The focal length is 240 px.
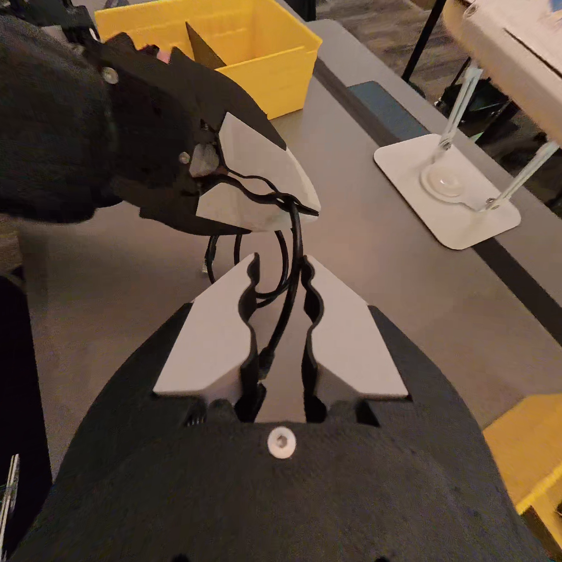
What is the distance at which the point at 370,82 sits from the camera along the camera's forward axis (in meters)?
0.517

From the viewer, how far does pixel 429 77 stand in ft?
6.076

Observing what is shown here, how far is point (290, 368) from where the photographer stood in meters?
0.273

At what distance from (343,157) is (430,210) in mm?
172

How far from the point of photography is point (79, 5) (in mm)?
640

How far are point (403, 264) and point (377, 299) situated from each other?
0.072 metres

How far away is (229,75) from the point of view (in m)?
0.332

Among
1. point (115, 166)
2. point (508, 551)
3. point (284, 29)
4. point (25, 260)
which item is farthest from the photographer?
point (284, 29)

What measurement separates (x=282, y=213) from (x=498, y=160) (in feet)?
6.837

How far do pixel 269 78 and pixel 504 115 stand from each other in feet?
6.141

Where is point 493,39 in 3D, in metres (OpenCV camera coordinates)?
(0.225, -0.256, 0.250)

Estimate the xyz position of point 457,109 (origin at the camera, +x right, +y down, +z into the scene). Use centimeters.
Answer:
(26.5, -25.8, 35.4)

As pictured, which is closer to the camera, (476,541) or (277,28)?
(476,541)

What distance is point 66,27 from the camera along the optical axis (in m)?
0.547

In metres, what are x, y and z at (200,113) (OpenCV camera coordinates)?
(-0.044, -0.091, 0.128)

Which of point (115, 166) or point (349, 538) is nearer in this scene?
point (349, 538)

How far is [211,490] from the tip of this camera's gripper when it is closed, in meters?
0.122

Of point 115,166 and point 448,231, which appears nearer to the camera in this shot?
point 115,166

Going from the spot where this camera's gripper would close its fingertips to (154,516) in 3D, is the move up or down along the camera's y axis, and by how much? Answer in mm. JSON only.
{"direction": "down", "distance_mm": 55}

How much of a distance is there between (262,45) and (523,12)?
16.38 inches

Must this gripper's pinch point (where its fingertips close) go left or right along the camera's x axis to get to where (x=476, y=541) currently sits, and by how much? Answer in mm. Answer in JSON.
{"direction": "right", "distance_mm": 31}

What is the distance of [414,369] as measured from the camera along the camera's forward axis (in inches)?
2.73

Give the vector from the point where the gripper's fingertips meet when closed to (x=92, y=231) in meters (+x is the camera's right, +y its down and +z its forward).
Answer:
(-0.260, -0.053, 0.172)

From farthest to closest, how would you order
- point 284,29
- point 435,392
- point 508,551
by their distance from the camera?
1. point 284,29
2. point 435,392
3. point 508,551

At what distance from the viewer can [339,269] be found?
32.9 cm

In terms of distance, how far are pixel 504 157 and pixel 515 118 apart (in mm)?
493

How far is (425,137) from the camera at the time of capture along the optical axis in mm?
448
